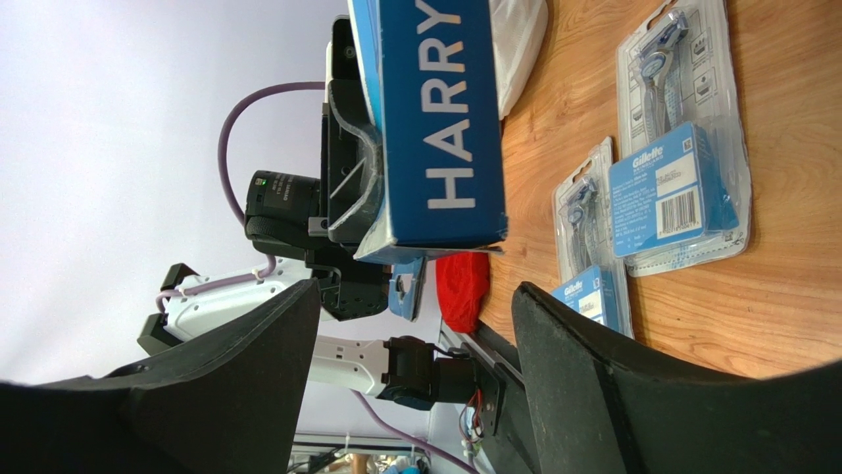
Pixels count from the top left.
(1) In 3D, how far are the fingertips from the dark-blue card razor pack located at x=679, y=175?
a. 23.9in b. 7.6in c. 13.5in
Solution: b
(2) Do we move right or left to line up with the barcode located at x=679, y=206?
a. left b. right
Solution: b
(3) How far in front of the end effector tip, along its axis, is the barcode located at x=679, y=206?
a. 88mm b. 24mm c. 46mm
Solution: a
